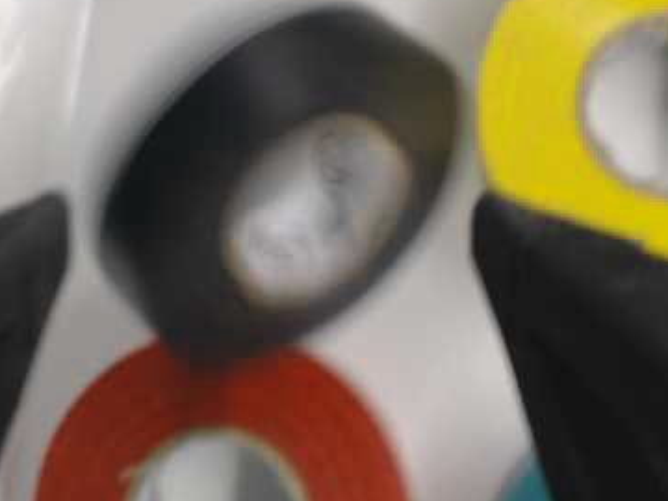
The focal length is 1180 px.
direct distance the blurred black tape seen at column 277, row 180–the surface at column 477, row 112 ... 0.067 m
viewer distance to the blurred black tape seen at column 277, row 180 ... 0.170 m
the surface at column 477, row 112 distance to camera ... 0.225 m
the surface at column 446, row 273 observed depth ... 0.243 m
estimated depth of the surface at column 260, row 412 ... 0.226 m
the surface at column 151, row 147 depth ... 0.166 m
estimated depth of the surface at column 23, row 455 ... 0.245 m
